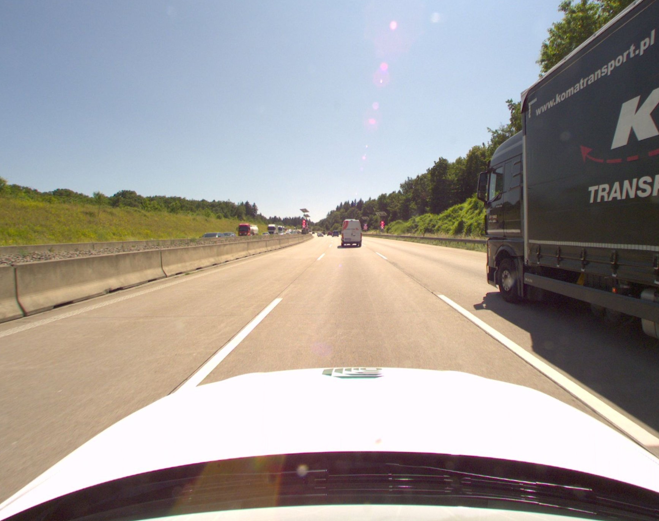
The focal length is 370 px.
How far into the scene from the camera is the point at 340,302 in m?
8.07

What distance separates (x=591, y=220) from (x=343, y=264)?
13261mm

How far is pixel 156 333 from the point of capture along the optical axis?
599cm

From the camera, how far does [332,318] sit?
21.7ft

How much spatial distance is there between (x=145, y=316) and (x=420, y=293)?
19.2ft

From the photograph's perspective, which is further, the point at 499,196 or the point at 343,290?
the point at 343,290

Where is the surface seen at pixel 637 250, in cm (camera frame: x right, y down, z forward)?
(341, -11, 390)

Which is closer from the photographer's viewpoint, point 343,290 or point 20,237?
point 343,290

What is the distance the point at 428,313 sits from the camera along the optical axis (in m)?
6.73

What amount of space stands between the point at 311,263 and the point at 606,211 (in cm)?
1459

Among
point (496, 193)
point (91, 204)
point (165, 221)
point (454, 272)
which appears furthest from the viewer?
point (165, 221)

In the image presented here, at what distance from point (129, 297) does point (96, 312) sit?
1732mm

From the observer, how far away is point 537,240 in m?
6.23

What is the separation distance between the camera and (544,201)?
6.02 metres

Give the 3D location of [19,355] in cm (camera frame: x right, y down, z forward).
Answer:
(-398, 119, 509)

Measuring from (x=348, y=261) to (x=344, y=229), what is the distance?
15280mm

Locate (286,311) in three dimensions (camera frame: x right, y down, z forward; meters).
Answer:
(-0.81, 0.95, 7.28)

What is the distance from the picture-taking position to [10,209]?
39.9 m

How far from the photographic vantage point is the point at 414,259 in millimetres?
18862

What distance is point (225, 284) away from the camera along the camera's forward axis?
37.4ft

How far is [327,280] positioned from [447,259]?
29.3ft

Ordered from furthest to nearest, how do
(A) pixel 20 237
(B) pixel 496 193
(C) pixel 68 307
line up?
(A) pixel 20 237 → (C) pixel 68 307 → (B) pixel 496 193
